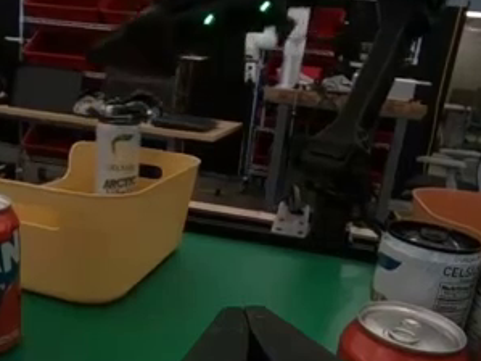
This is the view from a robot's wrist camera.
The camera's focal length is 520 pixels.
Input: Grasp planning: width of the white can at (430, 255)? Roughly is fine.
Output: My estimate is 2 inches.
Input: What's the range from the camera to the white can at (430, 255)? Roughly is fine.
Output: It's 11 inches away.
